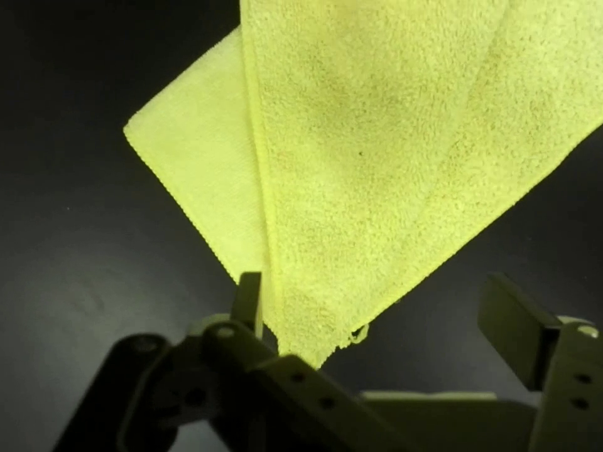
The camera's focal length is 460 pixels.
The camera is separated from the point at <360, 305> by 9.3 inches.
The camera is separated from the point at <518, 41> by 8.4 inches.
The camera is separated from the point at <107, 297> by 10.3 inches.
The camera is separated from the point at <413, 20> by 8.3 inches.
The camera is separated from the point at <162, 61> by 9.3 inches.
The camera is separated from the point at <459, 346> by 10.0 inches.
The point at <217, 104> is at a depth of 9.1 inches.
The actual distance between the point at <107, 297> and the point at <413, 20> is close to 8.5 inches.
